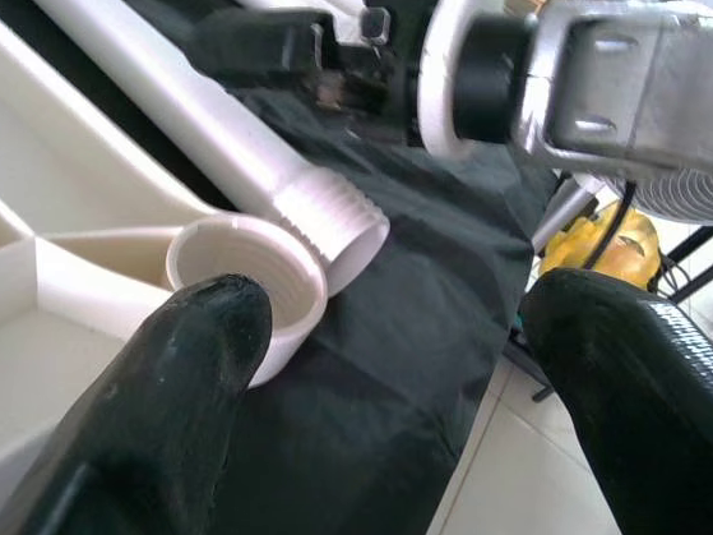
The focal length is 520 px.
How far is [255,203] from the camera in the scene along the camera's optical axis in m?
0.222

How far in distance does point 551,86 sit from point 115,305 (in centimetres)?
14.9

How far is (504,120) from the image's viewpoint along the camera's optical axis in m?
0.169

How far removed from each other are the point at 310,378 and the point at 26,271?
0.343ft

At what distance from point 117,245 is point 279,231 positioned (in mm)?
57

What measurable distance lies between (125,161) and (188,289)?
0.436 feet

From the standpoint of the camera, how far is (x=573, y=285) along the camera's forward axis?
0.087m

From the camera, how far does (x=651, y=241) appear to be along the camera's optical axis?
0.860 meters

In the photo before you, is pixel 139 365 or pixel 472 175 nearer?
pixel 139 365

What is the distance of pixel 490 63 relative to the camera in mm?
162

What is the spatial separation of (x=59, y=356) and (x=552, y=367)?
13.5 centimetres

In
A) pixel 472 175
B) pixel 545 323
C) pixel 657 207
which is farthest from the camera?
pixel 472 175

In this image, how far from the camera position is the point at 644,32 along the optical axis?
0.468 feet

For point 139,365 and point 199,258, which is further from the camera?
point 199,258

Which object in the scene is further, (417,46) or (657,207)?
(657,207)

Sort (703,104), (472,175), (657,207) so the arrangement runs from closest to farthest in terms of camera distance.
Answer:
(703,104) → (657,207) → (472,175)

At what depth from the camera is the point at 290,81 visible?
179mm

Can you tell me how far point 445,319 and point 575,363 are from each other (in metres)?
0.182

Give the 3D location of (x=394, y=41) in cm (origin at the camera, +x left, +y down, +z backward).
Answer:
(-1.3, -7.6, -17.1)

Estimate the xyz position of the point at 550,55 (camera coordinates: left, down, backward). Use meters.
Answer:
(-0.059, -0.064, -0.155)

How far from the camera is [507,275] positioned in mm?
313

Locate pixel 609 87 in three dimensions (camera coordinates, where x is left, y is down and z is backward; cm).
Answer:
(-7.5, -5.4, -15.2)

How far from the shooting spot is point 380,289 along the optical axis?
0.255 m
